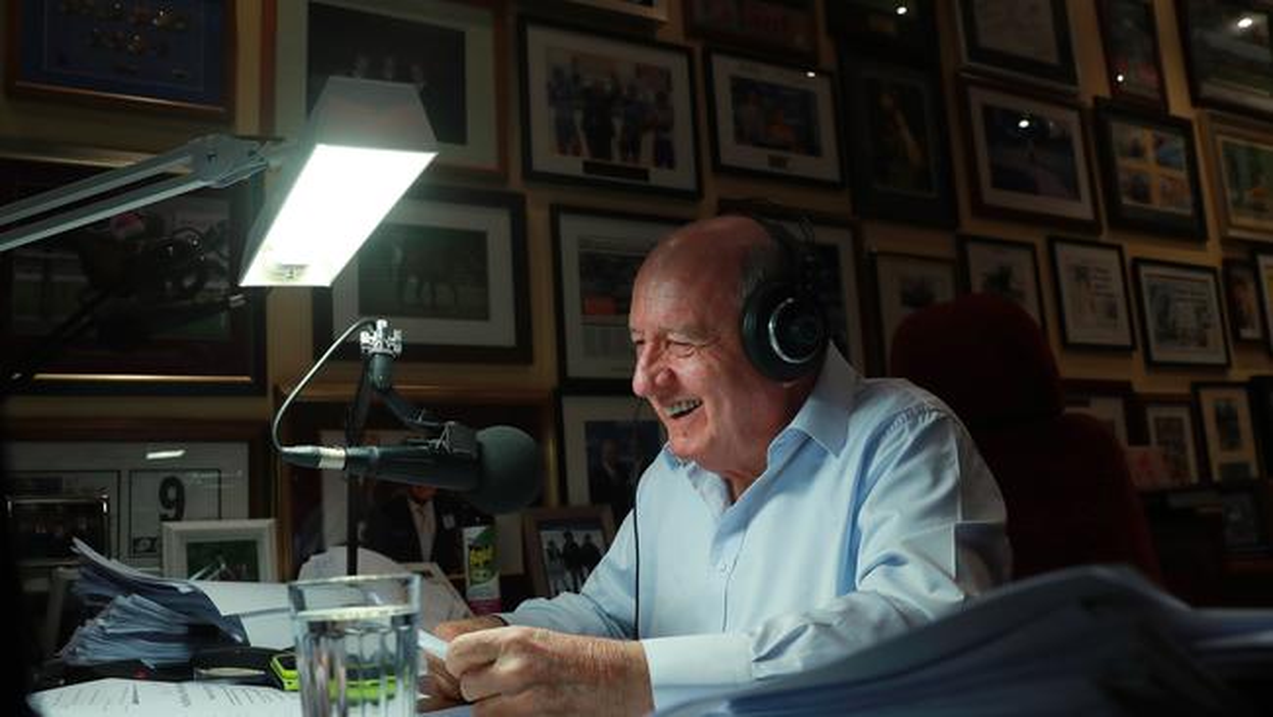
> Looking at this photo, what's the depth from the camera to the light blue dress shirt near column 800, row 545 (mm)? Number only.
1684
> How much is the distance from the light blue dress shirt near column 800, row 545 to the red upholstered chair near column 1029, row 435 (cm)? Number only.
43.1
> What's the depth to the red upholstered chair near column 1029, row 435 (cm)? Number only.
196.1
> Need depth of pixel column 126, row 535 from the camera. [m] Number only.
1.884
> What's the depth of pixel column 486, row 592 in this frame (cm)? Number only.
205.0
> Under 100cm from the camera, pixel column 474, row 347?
nope
